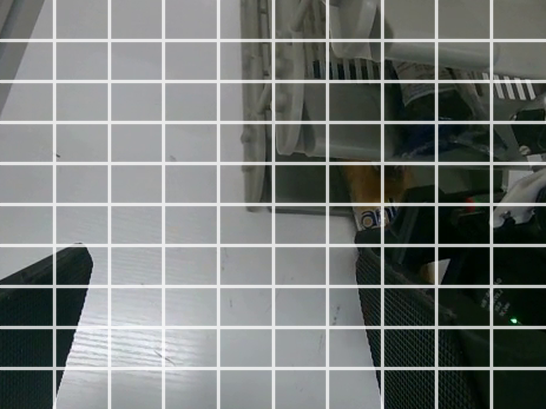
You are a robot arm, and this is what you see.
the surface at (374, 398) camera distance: 0.39 m
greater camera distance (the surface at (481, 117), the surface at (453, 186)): the surface at (453, 186)
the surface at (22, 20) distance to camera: 0.45 m
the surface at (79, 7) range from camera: 0.45 m
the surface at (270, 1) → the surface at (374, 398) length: 0.33 m
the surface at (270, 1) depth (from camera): 0.36 m
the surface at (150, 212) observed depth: 0.39 m
